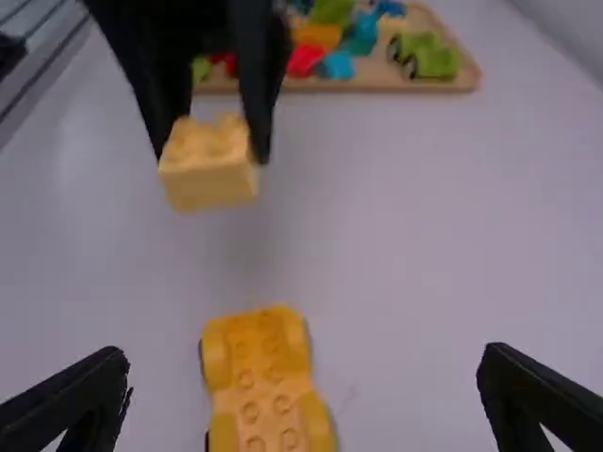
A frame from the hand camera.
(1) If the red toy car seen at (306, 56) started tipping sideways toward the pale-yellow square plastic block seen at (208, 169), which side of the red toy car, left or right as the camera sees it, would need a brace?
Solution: left
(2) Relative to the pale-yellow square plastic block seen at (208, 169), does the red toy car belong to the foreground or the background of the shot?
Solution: the background
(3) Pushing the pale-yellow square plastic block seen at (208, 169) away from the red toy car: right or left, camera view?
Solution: left
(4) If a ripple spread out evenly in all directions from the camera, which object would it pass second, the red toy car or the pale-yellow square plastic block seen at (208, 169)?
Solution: the red toy car
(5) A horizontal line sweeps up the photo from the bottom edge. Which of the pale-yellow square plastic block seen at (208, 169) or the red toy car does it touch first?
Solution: the pale-yellow square plastic block
